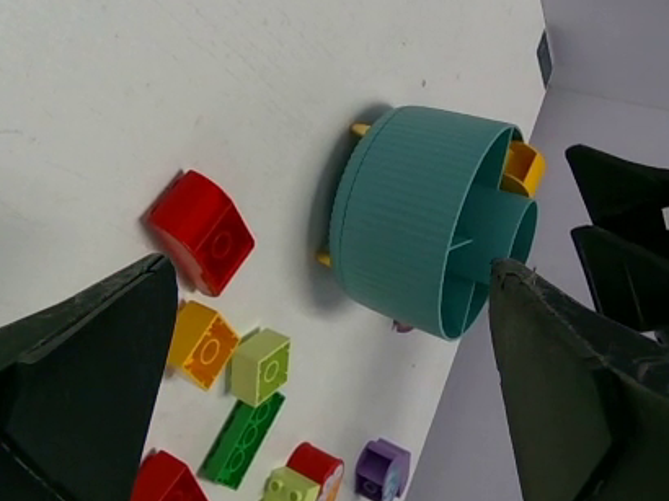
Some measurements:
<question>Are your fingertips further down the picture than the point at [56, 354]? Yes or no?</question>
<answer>no</answer>
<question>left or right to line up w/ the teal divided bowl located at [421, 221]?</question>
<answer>right</answer>
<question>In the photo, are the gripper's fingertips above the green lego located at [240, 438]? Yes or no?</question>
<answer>yes</answer>
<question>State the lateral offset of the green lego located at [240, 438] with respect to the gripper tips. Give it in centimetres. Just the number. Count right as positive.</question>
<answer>-6.3</answer>
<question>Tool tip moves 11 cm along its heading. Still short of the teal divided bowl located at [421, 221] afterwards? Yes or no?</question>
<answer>yes</answer>
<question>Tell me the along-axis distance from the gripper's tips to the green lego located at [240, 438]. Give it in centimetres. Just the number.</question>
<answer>5.1</answer>
